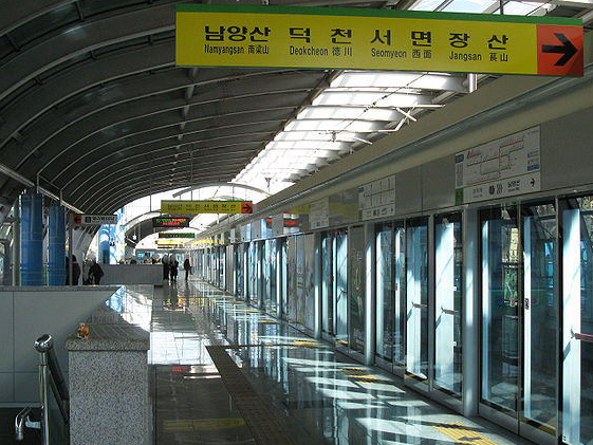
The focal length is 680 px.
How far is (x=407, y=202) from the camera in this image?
27.5 ft

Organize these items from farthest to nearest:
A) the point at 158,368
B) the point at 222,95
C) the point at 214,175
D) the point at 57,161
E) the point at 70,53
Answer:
the point at 214,175 → the point at 57,161 → the point at 222,95 → the point at 70,53 → the point at 158,368

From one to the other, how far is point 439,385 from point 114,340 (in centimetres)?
495

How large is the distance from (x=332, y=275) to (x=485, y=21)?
7.79 meters

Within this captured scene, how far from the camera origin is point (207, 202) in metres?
25.6

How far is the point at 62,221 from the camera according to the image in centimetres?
1997

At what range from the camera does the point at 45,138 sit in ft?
57.0

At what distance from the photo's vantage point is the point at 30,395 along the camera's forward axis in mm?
7577

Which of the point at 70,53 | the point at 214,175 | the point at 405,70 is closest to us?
the point at 405,70

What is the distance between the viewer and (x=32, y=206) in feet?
51.8

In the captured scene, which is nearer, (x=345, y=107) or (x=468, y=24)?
(x=468, y=24)

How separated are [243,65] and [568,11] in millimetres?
9818

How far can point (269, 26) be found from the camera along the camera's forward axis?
5.09m

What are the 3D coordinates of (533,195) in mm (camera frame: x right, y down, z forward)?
(1988, -230, 5710)

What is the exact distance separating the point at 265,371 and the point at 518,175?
4829mm

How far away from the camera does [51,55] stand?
11642mm

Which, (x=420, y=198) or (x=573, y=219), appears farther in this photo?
(x=420, y=198)

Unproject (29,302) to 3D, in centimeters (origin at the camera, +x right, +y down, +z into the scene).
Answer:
(-299, 90, 757)

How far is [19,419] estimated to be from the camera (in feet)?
12.8

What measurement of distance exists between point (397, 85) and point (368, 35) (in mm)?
11845

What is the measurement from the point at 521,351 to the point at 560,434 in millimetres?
930

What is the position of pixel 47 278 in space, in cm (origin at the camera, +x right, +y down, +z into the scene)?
(-635, 143, 1723)

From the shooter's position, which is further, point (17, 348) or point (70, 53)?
point (70, 53)
